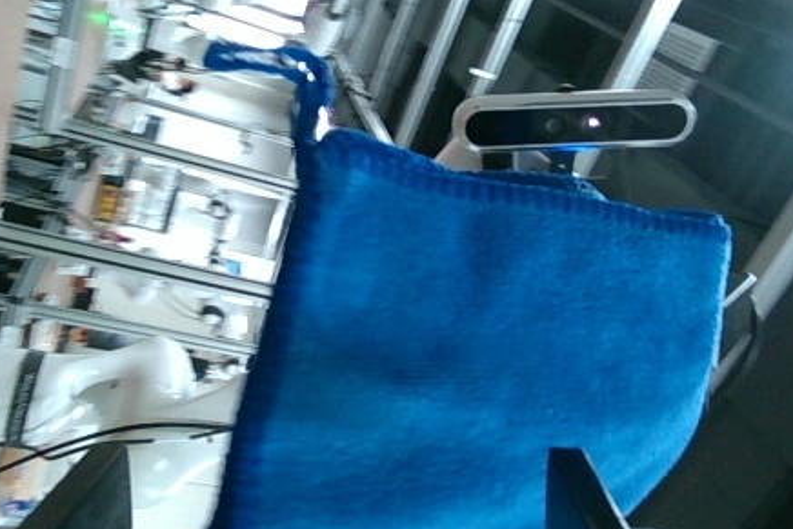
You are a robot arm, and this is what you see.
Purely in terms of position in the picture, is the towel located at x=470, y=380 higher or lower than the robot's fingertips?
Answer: Higher.
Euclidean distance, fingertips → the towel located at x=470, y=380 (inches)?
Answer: Roughly 1.6 inches.
